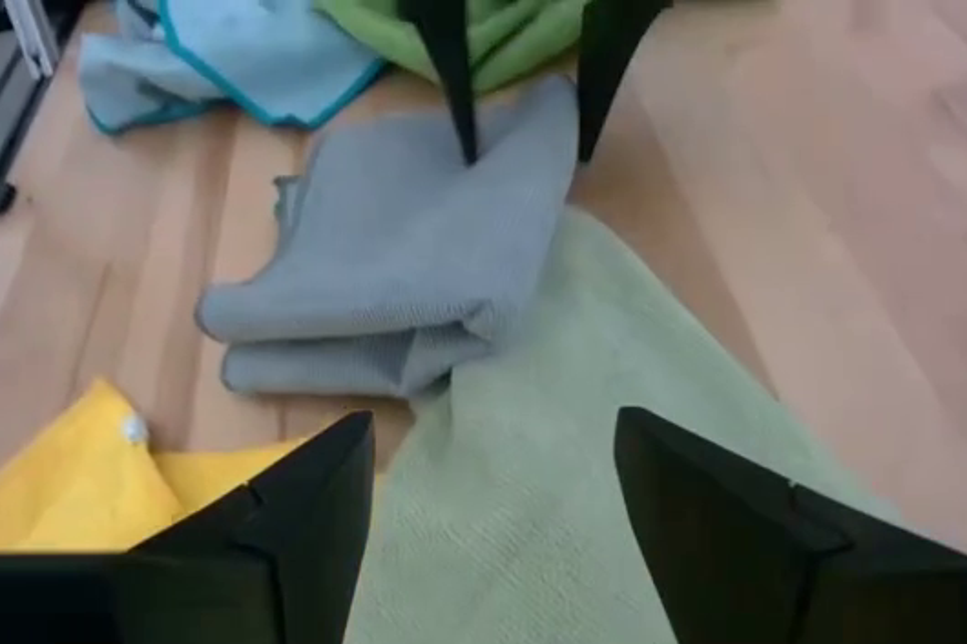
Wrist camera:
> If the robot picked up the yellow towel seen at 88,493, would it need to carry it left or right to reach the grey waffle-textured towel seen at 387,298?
right
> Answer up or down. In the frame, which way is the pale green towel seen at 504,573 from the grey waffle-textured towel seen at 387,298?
down
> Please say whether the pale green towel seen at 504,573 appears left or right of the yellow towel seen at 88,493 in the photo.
right
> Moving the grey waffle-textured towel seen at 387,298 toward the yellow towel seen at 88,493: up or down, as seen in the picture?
down
